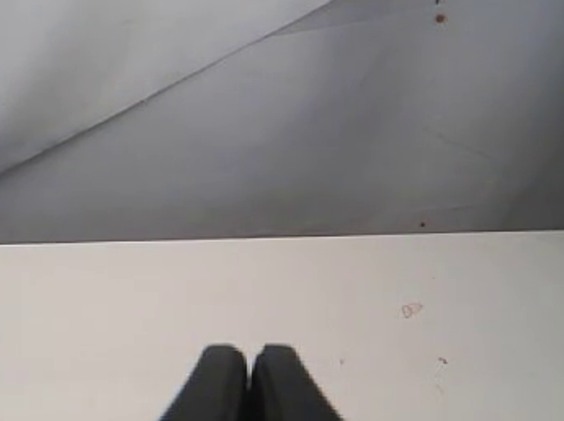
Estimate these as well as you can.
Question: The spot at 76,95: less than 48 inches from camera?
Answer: yep

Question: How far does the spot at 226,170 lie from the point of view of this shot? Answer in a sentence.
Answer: The camera is 32.1 inches from the spot at 226,170.

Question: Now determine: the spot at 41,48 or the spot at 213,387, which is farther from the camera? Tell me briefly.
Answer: The spot at 41,48, by depth.

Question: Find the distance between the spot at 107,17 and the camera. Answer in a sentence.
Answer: It's 29.4 inches away.

